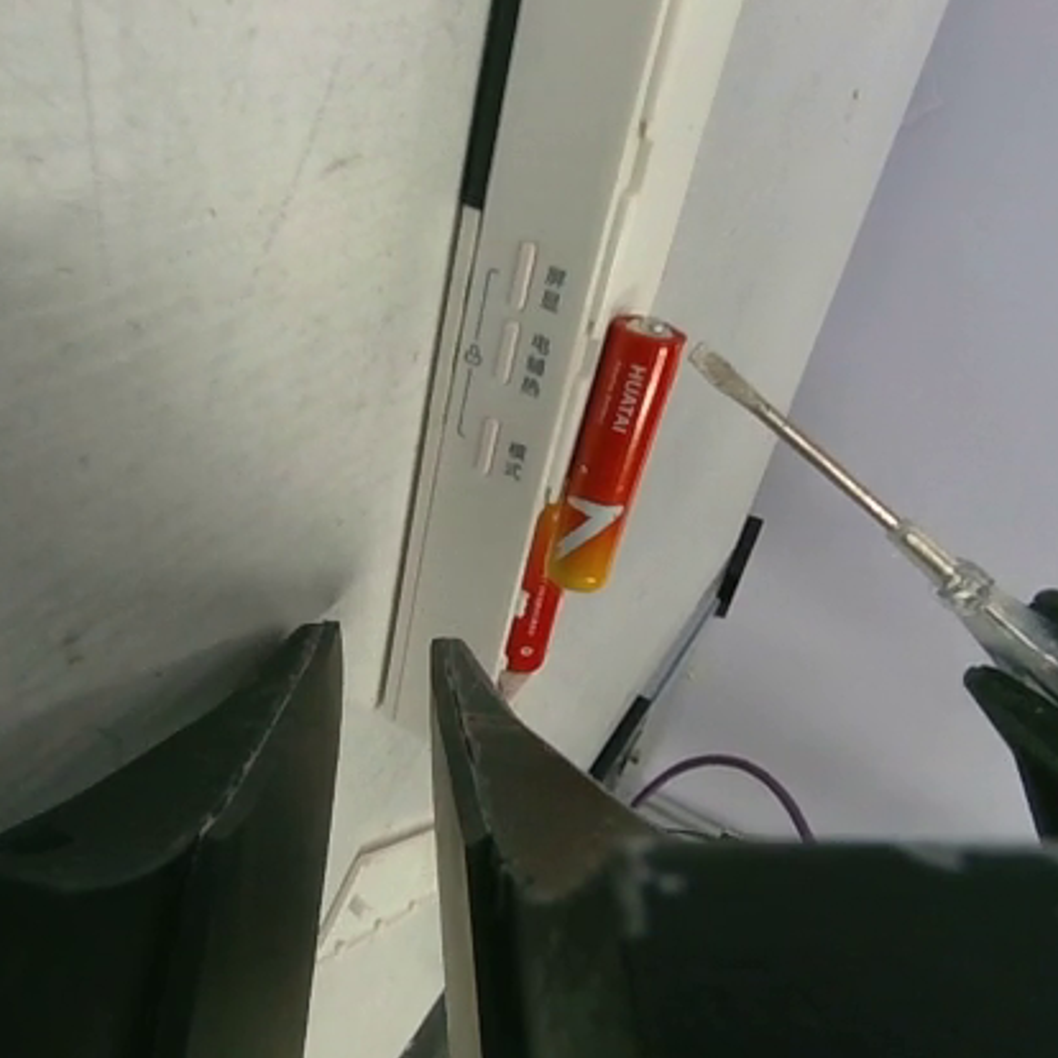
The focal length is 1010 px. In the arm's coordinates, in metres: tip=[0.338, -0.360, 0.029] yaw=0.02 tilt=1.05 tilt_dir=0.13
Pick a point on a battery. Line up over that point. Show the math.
Battery: at (640, 353)
Where the gripper would land: (316, 621)
Error right in the image ~ 0.040 m
Error up in the image ~ 0.036 m
Image right, in the arm's axes = (cos(yaw), sin(yaw)) = (cos(0.02), sin(0.02)) = (1.000, 0.020)
Image up, in the arm's axes = (-sin(yaw), cos(yaw)) = (-0.020, 1.000)
Move = error right * image right + error up * image up = 0.040 * (1.000, 0.020) + 0.036 * (-0.020, 1.000) = (0.039, 0.037) m
Goal = tip + move = (0.338, -0.360) + (0.039, 0.037) = (0.377, -0.323) m
Distance to move = sqrt(0.039**2 + 0.037**2) = 0.054 m
Lined up before moving (within 0.02 m)? 0.054 >= 0.02, so no
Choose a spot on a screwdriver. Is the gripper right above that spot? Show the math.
Screwdriver: at (1020, 642)
Where the gripper would land: (316, 621)
Error right in the image ~ 0.075 m
Error up in the image ~ -0.021 m
Image right, in the arm's axes = (cos(yaw), sin(yaw)) = (cos(0.02), sin(0.02)) = (1.000, 0.020)
Image up, in the arm's axes = (-sin(yaw), cos(yaw)) = (-0.020, 1.000)
Move = error right * image right + error up * image up = 0.075 * (1.000, 0.020) + (-0.021) * (-0.020, 1.000) = (0.075, -0.019) m
Goal = tip + move = (0.338, -0.360) + (0.075, -0.019) = (0.413, -0.379) m
Distance to move = sqrt(0.075**2 + (-0.019)**2) = 0.077 m
Lined up (within 0.02 m)? 0.077 >= 0.02, so no
